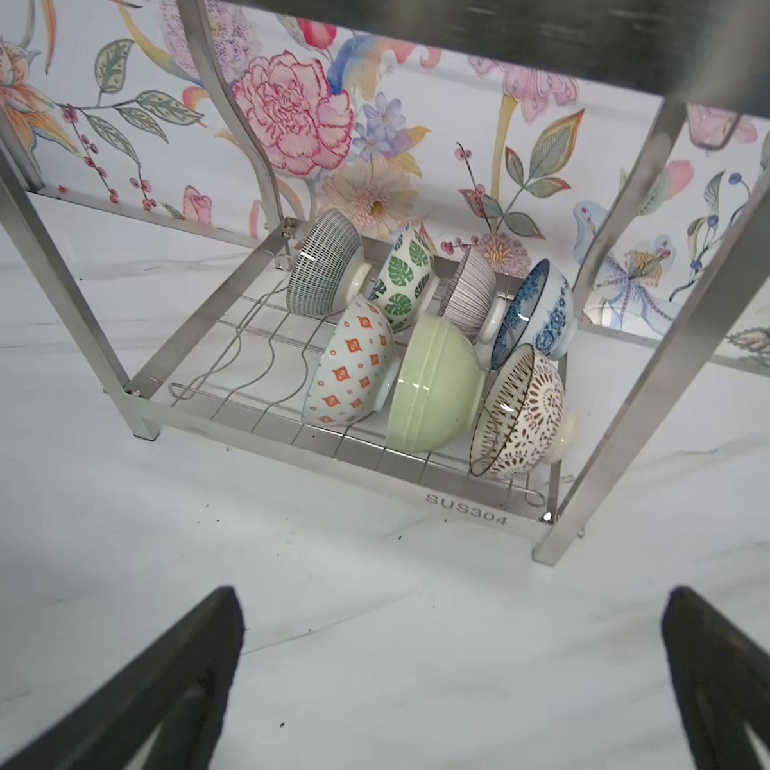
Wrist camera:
What's the distance to the leaf-print bowl @ [407, 282] from the camera position?

16.4 inches

What's the depth to the plain green bowl @ [441, 375]?

12.6 inches

What is the maximum extent of the plain green bowl @ [441, 375]?

3.7 inches

